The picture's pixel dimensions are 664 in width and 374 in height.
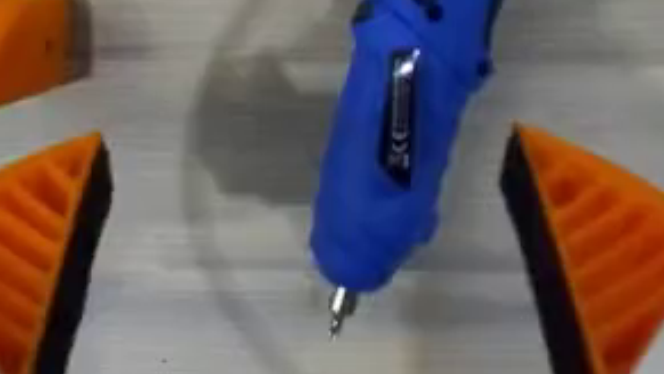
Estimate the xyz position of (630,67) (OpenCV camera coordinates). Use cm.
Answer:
(12.0, -4.9, 34.0)

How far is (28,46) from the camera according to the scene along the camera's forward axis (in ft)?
0.961

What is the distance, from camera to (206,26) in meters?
0.339

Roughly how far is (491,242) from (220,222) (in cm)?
11.5

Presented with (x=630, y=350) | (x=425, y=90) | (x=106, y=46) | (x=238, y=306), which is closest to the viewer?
(x=630, y=350)

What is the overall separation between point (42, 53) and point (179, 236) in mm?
99

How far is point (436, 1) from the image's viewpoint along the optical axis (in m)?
0.296

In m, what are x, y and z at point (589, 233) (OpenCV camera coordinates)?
(0.045, 0.008, 0.148)

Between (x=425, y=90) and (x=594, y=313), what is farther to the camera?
(x=425, y=90)

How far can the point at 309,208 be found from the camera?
14.04 inches

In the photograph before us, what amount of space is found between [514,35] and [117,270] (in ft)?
0.643

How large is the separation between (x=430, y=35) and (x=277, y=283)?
13.1cm

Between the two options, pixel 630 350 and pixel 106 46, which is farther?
pixel 106 46

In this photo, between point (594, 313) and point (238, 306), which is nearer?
point (594, 313)

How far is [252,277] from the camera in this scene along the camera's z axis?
364 millimetres

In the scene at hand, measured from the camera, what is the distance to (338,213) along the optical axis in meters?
0.313

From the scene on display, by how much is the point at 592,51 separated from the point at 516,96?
0.035 metres

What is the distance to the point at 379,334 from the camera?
36.9cm

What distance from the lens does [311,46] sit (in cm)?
34.0

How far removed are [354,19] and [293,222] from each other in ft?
0.312

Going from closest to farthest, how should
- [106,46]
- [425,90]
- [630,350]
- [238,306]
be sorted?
[630,350], [425,90], [106,46], [238,306]

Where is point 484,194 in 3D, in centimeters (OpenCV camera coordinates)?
(6.3, 0.3, 35.3)

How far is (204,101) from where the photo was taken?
346 millimetres
